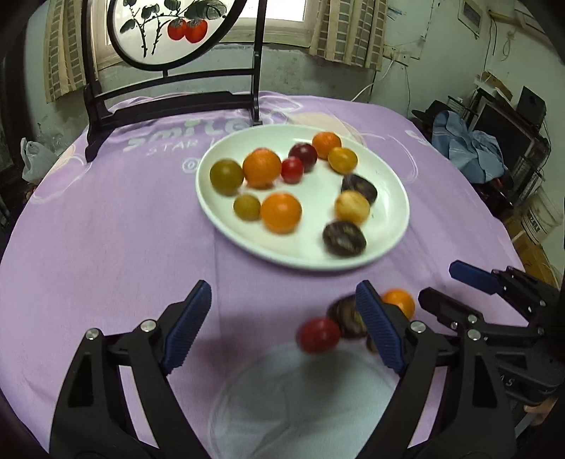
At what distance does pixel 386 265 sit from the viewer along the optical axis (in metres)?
0.209

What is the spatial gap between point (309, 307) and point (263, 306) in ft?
0.127

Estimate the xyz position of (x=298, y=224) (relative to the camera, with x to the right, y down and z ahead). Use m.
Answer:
(0.017, 0.001, 0.226)

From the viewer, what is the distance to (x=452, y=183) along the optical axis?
1.063 feet

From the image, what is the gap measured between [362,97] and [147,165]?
1.084 m

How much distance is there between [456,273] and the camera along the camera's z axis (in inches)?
5.83

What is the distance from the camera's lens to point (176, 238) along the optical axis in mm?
201

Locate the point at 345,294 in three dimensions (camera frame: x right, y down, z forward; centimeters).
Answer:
(5.8, 6.4, 18.5)

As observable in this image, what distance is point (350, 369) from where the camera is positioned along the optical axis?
0.460 feet

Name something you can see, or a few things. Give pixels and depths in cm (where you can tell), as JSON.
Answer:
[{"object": "white plate", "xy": [389, 197], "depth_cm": 25.7}, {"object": "round painted screen", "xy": [169, 31]}]

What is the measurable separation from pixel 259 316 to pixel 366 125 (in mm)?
420

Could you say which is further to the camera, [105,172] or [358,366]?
[105,172]

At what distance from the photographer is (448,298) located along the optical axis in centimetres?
10.9

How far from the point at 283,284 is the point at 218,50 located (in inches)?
38.97

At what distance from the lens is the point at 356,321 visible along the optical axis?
15.2 centimetres

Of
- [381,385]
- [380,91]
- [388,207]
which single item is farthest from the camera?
[380,91]

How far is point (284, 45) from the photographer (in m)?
0.721
